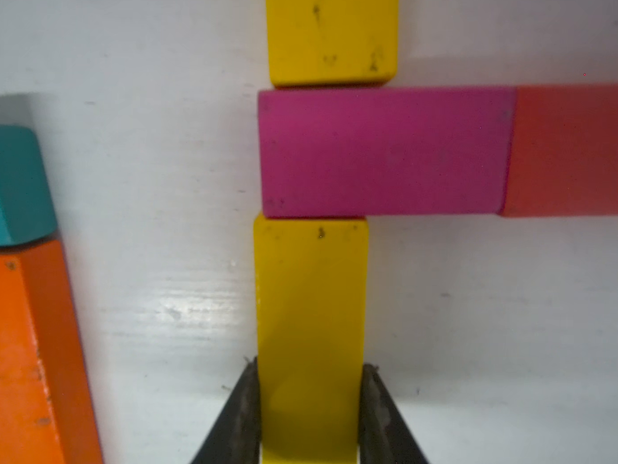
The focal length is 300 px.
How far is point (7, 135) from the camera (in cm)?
7.9
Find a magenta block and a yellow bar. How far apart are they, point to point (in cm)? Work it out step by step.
Magenta block: at (361, 152), depth ~ 7.4 cm
Yellow bar: at (310, 254), depth ~ 7.8 cm
Offset across the image ~ 2.7 cm
Depth offset = 7.8 - 7.4 = 0.4 cm
Distance = sqrt(offset across the image**2 + depth offset**2) = sqrt(2.7**2 + 0.4**2) = 2.7 cm
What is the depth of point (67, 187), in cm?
9.0
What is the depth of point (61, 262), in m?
0.094
